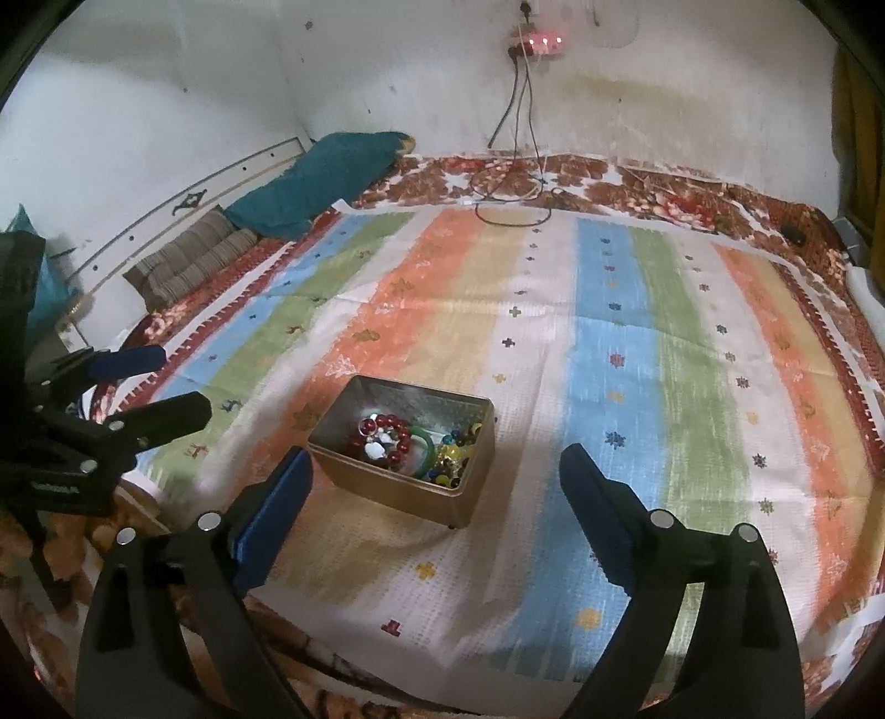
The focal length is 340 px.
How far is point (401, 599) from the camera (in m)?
0.20
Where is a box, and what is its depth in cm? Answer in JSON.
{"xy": [437, 410], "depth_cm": 30.6}
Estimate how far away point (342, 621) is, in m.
0.19
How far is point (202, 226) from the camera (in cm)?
75.5
